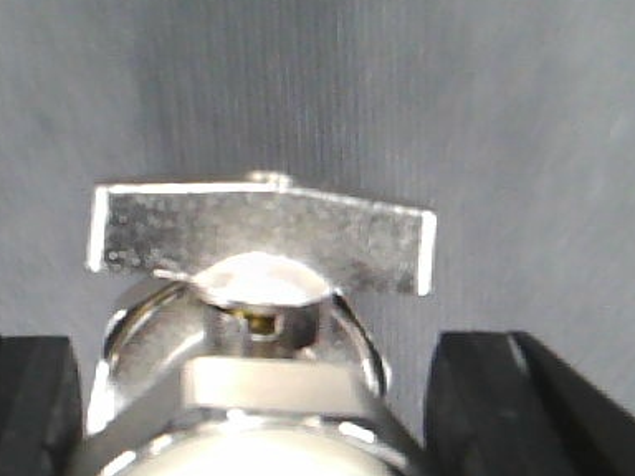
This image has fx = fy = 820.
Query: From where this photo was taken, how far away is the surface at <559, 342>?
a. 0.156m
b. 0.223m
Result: b.
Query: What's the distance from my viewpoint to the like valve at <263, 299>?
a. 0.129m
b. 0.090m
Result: a.
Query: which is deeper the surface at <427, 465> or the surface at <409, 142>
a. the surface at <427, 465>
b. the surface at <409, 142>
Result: b.
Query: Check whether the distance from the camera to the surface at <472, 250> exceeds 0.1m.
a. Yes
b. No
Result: a.
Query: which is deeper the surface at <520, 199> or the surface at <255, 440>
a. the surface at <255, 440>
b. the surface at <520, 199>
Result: b.
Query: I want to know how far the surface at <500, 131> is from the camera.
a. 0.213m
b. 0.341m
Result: a.
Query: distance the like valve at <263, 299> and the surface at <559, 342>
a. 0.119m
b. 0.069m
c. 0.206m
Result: a.
